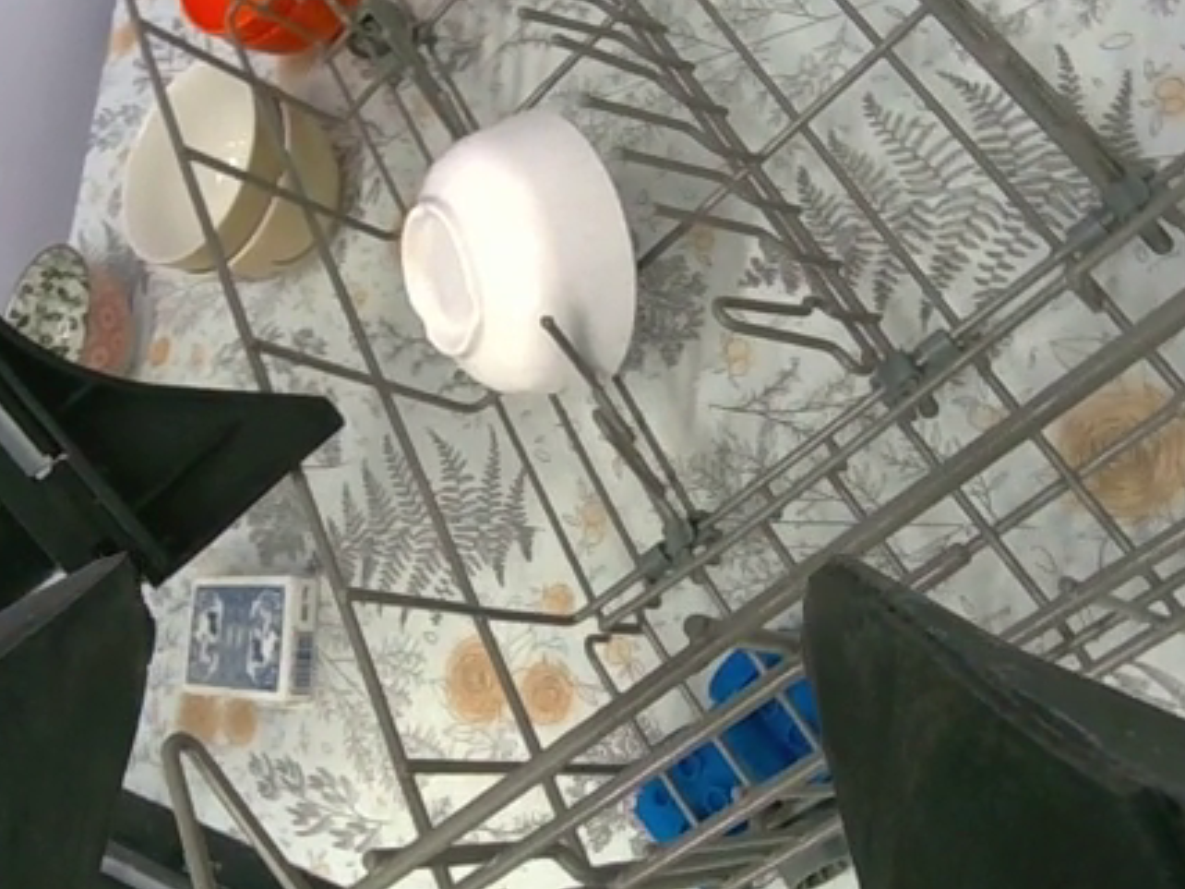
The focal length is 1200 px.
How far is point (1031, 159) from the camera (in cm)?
42.9
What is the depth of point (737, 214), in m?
0.509
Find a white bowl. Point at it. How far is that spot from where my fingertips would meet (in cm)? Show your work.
Where the fingertips would meet: pixel (473, 571), depth ≈ 14.9 cm
White bowl: pixel (521, 258), depth ≈ 41.7 cm
Forward = object depth - fingertip depth = 41.7 - 14.9 = 26.8 cm
Right of the fingertips ≈ 1.5 cm
Down from the fingertips ≈ -7.6 cm
Distance = sqrt(forward^2 + right^2 + down^2) = sqrt(26.8^2 + 1.5^2 + (-7.6)^2) = 27.9 cm
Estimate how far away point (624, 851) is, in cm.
48.7
